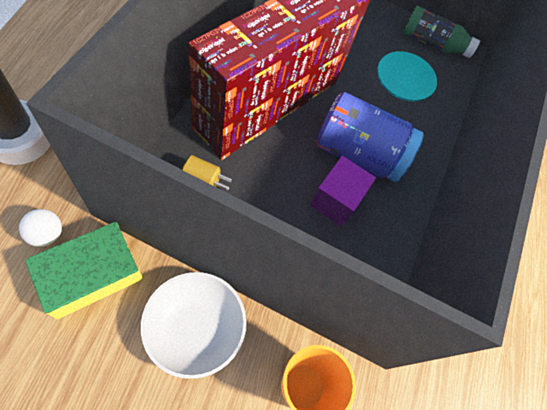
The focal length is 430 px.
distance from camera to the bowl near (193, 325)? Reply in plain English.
Looks like 0.492 m.
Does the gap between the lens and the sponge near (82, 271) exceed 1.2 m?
Nope
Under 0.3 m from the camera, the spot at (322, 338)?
Nope
